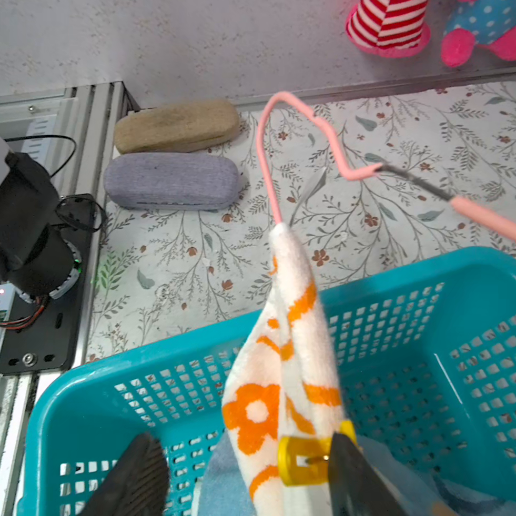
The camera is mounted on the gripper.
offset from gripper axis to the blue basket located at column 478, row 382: 19cm to the right, 13cm down.
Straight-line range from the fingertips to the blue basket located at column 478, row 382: 28cm.
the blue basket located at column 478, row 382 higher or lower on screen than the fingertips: Higher.
